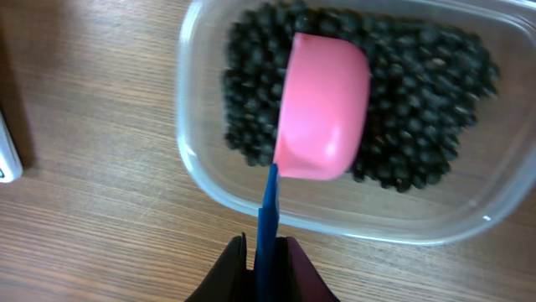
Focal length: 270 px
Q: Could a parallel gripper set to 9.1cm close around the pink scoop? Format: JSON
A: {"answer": true}
